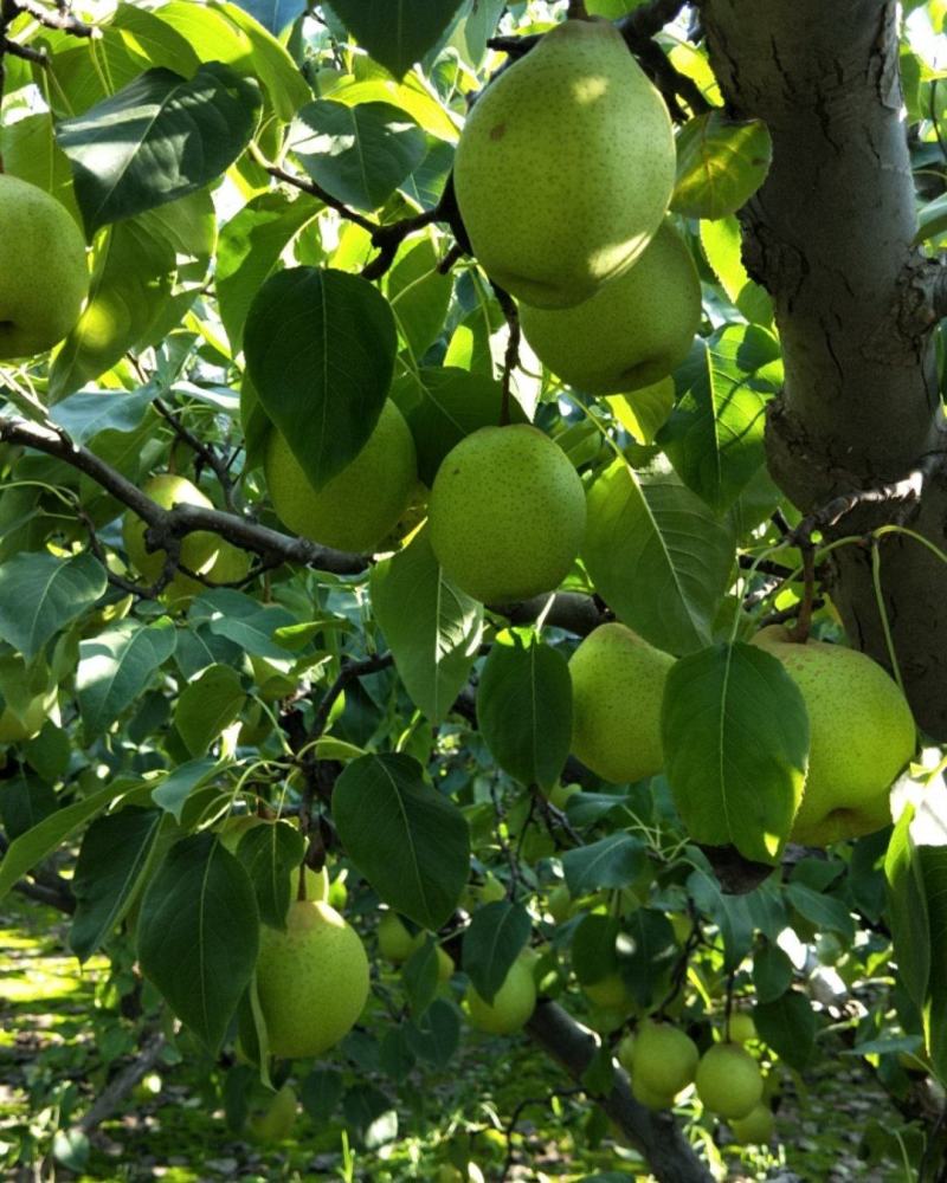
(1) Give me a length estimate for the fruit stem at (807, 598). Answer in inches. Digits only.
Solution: 1.7
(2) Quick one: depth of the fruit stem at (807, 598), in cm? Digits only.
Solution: 83.7
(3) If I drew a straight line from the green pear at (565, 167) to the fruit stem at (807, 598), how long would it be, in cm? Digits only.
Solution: 25.4
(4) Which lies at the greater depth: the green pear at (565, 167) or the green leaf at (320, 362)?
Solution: green leaf
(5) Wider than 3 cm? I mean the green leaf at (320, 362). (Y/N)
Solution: Y
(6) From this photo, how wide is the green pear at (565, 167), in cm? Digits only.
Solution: 7.2
